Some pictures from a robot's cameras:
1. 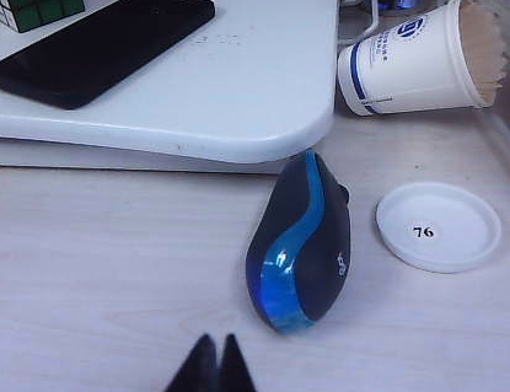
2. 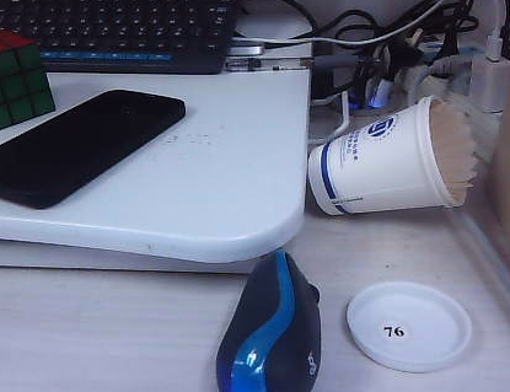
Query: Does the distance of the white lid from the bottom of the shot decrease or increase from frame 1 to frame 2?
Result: decrease
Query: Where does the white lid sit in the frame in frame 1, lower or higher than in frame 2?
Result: higher
